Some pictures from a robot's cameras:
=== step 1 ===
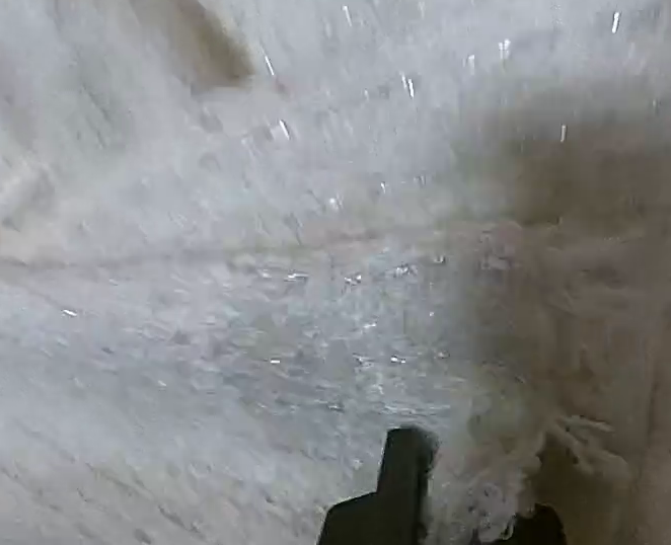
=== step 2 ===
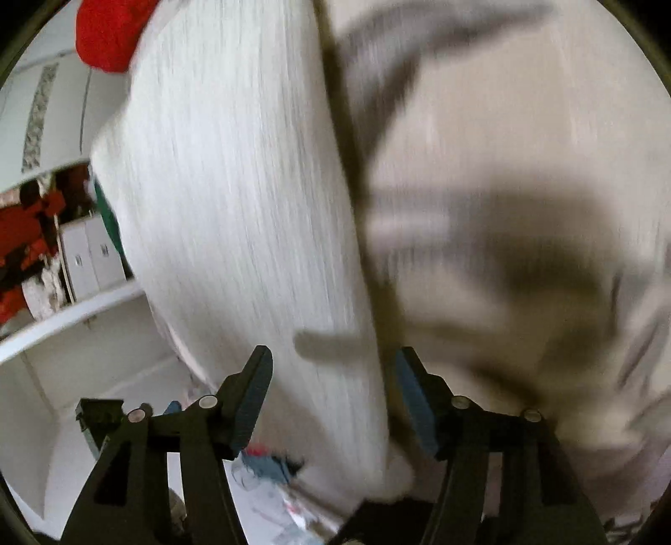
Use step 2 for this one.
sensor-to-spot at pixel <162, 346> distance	226.4 cm
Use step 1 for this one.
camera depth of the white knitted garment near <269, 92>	12.4 cm
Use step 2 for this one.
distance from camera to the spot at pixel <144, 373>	200.5 cm
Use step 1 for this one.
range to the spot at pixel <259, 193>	12.1 cm
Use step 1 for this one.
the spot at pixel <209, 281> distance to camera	12.2 cm
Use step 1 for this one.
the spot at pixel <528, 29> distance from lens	10.3 cm
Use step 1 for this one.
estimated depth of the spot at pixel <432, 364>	10.4 cm
